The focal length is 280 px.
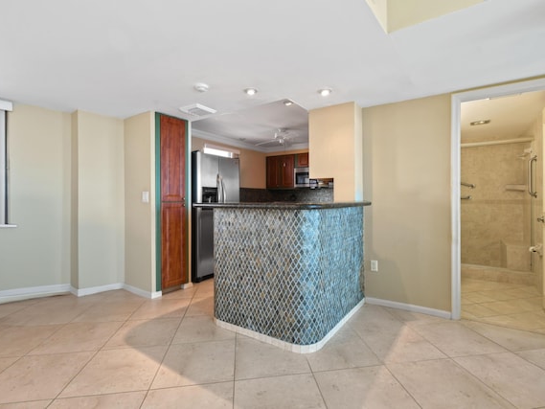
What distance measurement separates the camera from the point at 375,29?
1.69 metres

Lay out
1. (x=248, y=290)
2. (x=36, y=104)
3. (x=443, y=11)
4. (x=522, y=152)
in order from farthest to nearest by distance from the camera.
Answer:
1. (x=522, y=152)
2. (x=36, y=104)
3. (x=248, y=290)
4. (x=443, y=11)

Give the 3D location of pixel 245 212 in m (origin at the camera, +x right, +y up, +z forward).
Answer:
(-0.21, -0.06, 2.28)

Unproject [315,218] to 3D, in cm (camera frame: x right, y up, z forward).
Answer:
(32, -11, 205)

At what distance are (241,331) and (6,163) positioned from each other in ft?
10.3

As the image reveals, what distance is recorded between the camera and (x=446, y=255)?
2.62 meters

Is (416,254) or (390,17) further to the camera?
(416,254)

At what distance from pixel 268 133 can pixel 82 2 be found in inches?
136

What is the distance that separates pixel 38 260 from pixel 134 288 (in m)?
1.10

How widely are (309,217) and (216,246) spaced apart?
95 cm

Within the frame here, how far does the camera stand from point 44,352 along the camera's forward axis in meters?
2.12

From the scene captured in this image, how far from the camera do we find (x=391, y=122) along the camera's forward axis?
292cm

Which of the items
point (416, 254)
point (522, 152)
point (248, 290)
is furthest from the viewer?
point (522, 152)

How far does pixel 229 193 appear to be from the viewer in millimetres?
4469

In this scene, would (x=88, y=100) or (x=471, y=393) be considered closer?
(x=471, y=393)

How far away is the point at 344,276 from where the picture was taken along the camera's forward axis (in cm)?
252

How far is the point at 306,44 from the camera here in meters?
1.87

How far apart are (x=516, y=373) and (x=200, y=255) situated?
3.43 m

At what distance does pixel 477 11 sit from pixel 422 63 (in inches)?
23.5

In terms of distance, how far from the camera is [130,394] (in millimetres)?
1626

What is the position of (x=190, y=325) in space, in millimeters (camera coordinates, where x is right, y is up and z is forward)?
(-734, -1086, 2536)

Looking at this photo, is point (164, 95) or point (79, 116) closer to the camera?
point (164, 95)

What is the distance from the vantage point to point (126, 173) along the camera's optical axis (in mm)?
3713
